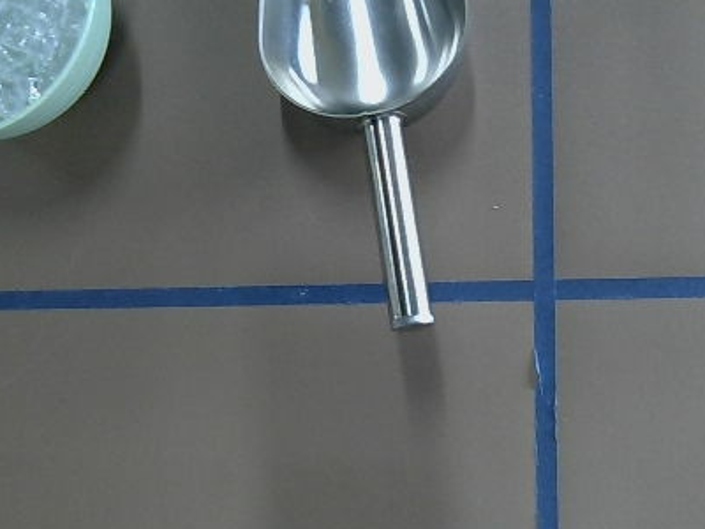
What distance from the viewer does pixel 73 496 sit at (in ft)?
1.39

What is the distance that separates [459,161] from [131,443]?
218 millimetres

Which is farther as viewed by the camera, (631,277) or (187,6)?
(187,6)

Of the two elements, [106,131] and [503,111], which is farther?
[106,131]

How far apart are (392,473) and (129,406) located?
5.45 inches

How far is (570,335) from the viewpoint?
38.2 centimetres

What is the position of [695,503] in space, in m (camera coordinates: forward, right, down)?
(0.363, 0.158, 0.110)

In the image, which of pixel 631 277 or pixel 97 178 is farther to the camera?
pixel 97 178

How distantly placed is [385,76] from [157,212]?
0.14m

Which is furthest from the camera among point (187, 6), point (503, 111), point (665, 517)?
point (187, 6)

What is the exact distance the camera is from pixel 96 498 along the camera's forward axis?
42.0 cm

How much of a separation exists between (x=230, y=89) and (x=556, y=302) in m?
0.20

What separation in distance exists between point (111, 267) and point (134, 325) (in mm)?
33

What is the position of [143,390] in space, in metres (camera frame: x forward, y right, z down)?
(0.420, -0.106, 0.064)

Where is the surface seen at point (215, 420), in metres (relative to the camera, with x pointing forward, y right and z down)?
(0.412, -0.068, 0.078)

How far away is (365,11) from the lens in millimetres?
390

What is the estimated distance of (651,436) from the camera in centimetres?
37.0

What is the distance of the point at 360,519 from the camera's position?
39.3 centimetres

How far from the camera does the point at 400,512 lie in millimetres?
390

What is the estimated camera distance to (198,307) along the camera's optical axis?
419mm

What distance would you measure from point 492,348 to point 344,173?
0.11m

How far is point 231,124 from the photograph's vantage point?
0.42 metres

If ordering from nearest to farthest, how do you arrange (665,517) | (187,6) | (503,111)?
(665,517), (503,111), (187,6)
